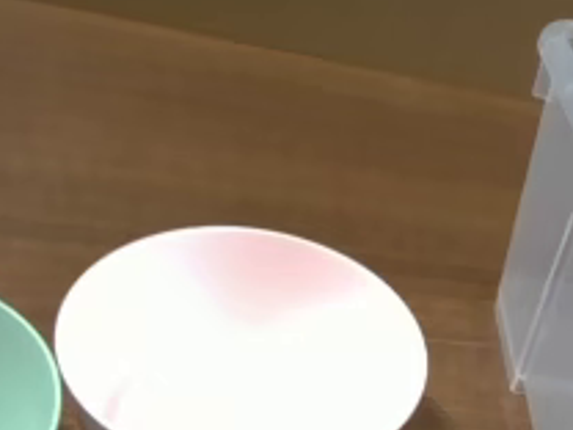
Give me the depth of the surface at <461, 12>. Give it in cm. 59.4 cm.
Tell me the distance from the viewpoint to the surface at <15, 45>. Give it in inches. 21.9 in.
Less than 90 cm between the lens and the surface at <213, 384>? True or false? True.
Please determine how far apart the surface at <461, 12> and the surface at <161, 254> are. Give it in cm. 33.4 cm.
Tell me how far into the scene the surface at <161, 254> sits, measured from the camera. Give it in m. 0.343 m.
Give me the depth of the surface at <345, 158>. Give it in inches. 20.1 in.
